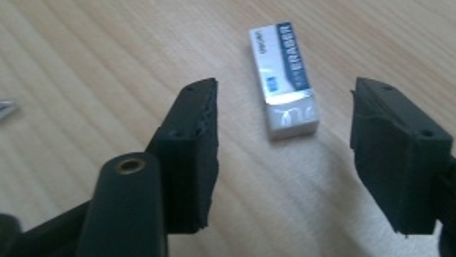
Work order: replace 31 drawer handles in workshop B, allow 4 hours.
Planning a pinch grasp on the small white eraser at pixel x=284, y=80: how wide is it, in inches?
about 0.7 inches

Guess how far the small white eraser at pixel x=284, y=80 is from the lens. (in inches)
about 5.0 inches

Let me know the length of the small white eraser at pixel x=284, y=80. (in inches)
about 1.8 inches

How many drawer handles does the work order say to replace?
The work order says to replace 31 drawer handles.

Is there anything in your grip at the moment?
No, my gripper is open and isn't holding anything.

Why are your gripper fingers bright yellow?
They aren't yellow; my gripper fingers are black.

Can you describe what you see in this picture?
Two dark gripper fingers are spread open above a light wood-grain surface, with a small rectangular eraser in a printed sleeve lying beyond them.

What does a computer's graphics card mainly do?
A graphics card mainly renders the images that are shown on the screen.

